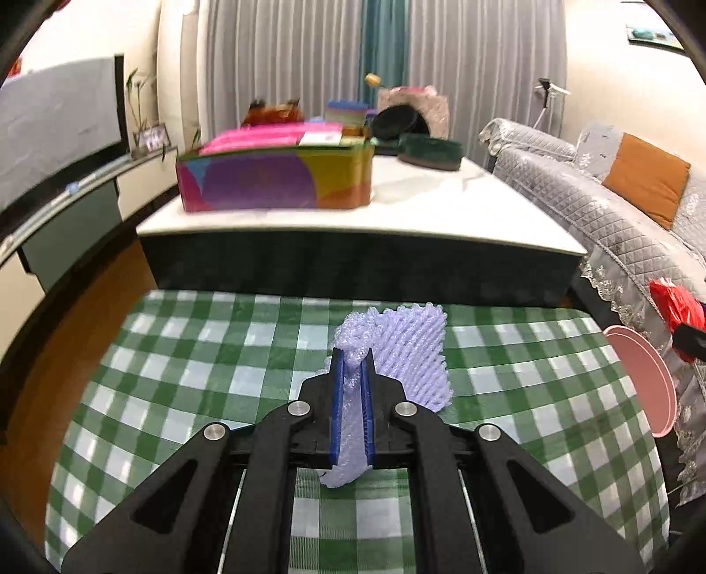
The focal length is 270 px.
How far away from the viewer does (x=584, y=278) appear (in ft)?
2.331

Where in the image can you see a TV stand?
(58, 203)

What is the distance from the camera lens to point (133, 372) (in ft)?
0.710

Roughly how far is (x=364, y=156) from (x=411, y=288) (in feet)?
0.506

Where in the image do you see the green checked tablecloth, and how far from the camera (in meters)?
[177,375], 0.226 meters

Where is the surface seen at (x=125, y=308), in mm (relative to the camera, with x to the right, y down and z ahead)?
(-864, 77, 757)

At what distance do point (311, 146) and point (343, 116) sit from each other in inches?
20.18

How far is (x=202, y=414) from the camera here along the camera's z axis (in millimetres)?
197

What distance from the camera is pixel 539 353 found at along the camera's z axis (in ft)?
0.859

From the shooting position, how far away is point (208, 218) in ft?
0.911

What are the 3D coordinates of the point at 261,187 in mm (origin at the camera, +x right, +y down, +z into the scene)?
(-101, -110, 273)

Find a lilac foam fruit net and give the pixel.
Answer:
[411, 353]

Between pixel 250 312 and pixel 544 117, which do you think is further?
pixel 544 117

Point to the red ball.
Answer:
(675, 304)

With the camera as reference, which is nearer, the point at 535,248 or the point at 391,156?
the point at 535,248

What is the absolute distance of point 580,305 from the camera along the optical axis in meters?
0.773

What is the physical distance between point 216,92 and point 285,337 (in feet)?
7.297

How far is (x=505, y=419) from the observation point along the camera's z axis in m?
0.202

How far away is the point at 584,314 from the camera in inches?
12.35

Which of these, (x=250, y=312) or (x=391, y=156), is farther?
(x=391, y=156)

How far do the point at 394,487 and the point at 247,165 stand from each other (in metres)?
0.330
